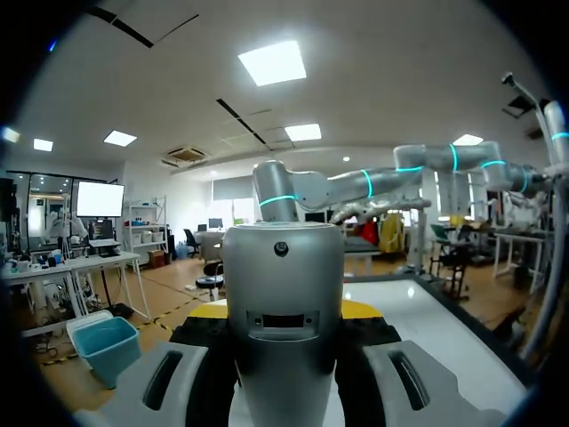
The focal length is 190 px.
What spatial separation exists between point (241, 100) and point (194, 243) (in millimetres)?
4060

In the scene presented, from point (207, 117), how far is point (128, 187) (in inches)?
113.85

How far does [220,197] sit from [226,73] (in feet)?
13.77

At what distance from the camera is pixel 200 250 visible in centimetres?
433.0

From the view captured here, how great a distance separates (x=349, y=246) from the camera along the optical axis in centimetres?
183.5

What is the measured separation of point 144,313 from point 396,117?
4501 mm

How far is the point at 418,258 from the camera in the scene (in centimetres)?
193.2

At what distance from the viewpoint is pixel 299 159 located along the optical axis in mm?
4470

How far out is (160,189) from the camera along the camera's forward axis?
4.18m

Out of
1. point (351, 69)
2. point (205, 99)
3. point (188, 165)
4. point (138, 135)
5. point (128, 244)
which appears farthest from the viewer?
point (188, 165)

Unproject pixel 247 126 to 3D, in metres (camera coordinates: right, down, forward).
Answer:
(-0.711, -1.604, 2.904)

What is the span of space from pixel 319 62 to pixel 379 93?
0.97 metres

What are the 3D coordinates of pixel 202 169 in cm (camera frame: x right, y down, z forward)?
(-233.9, -136.7, 458.0)

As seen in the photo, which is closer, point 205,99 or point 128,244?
point 205,99

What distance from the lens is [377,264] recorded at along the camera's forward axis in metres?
3.50

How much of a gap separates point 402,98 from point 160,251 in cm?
548.8

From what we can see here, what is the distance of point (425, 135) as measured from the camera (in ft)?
8.99

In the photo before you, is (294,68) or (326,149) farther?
(326,149)

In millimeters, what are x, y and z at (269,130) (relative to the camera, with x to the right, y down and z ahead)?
(-343, -1612, 3102)

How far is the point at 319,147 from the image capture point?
151.97 inches

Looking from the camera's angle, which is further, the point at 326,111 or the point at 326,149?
the point at 326,149

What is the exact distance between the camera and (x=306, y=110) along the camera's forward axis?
2478 millimetres

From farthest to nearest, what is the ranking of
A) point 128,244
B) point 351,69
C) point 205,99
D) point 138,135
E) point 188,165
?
point 188,165 > point 128,244 > point 138,135 > point 205,99 > point 351,69
